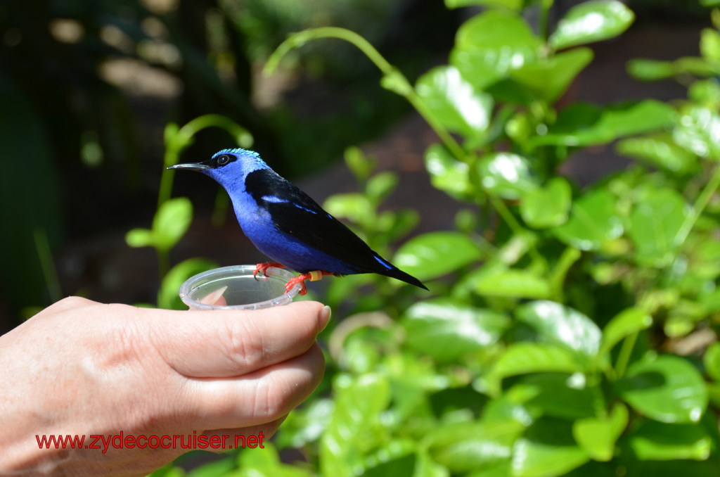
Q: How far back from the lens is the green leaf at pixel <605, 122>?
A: 0.655 m.
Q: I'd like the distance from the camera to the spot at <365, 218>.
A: 0.872 m.
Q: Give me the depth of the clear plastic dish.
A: 0.510 m.
